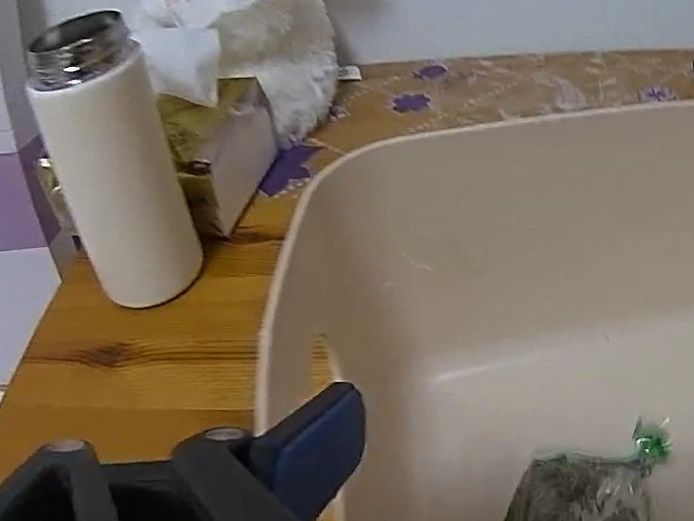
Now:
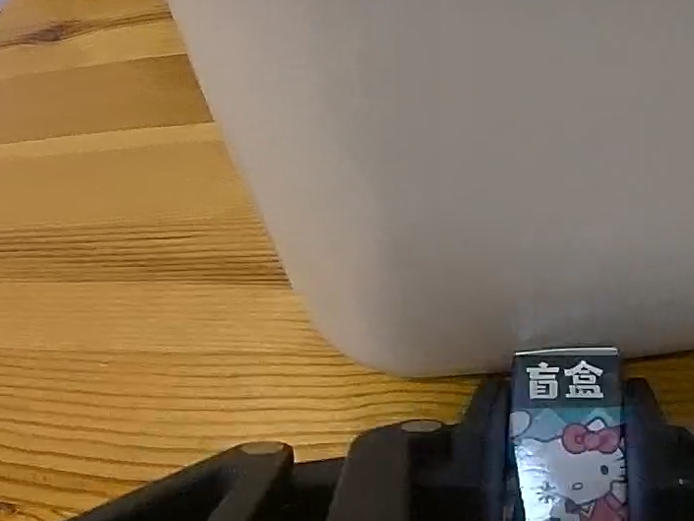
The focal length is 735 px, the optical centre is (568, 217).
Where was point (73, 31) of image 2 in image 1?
[129, 357]
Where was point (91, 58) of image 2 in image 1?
[151, 398]
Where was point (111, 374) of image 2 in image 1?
out of view
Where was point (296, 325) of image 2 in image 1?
out of view
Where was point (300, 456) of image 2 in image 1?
out of view
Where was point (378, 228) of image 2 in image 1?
out of view
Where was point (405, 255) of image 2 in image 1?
out of view
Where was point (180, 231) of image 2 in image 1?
out of view
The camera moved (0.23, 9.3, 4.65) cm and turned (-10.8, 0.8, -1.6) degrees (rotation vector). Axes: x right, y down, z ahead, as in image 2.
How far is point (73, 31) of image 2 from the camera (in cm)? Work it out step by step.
Same point in image 1: (129, 357)
Lens distortion: too large to triangulate
Estimated depth: about 28.4 cm
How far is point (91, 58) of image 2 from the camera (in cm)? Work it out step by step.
Same point in image 1: (151, 398)
Lens distortion: too large to triangulate
Estimated depth: about 26.8 cm
